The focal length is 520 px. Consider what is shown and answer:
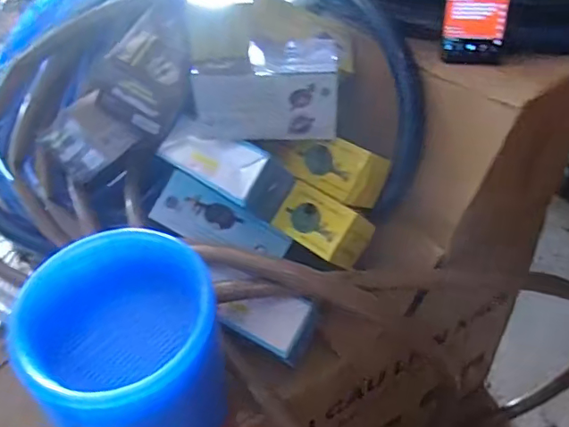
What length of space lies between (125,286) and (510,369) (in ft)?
3.215

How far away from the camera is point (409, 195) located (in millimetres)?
692

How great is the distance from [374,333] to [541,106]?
1.119ft

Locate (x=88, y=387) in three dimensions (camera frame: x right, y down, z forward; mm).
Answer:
(-170, 151, 452)

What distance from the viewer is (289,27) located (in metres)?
0.752

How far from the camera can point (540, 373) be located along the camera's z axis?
3.810ft

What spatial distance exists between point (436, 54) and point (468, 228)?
230 millimetres

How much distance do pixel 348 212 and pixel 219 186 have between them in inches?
6.57

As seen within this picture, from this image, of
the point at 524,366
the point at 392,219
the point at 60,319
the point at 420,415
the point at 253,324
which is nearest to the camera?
the point at 60,319

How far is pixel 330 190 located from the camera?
0.673 m

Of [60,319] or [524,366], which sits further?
[524,366]

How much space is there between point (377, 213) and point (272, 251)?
150 mm

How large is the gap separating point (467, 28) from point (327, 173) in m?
0.253

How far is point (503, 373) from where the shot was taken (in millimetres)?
1181

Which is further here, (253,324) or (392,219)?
(392,219)

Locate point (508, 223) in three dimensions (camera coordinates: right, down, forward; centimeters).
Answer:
(31.1, 1.4, 72.5)

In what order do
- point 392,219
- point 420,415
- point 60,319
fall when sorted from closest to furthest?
1. point 60,319
2. point 392,219
3. point 420,415

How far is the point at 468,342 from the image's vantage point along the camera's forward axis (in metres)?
1.013

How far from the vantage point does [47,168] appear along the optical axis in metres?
0.808

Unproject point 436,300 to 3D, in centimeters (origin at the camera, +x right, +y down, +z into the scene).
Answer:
(20.8, 11.9, 71.7)

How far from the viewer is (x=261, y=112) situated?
25.24 inches

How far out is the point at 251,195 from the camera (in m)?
0.639

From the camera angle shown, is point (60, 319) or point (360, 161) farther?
point (360, 161)
